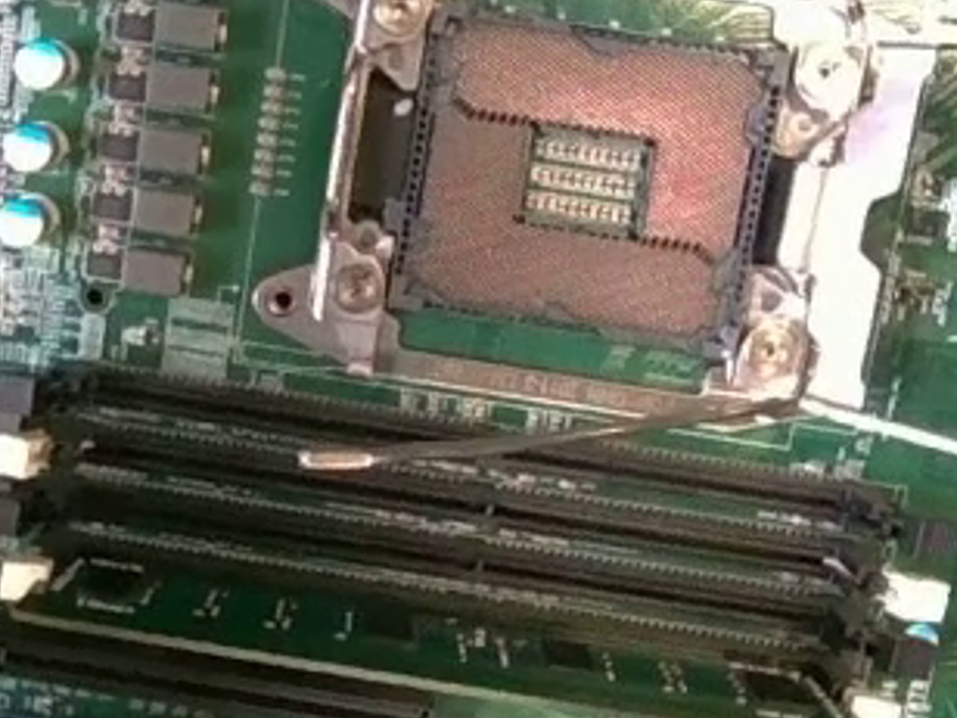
Width of the bare CPU socket @ x=576, y=166 please. Report lengths in cm. -> 5.9 centimeters
Looking at this photo, what's the depth of the bare CPU socket @ x=576, y=166 (cm)? -> 20.8 centimeters
How much distance separates the camera from the ram @ x=514, y=635 (cm)? -> 20.9 centimeters
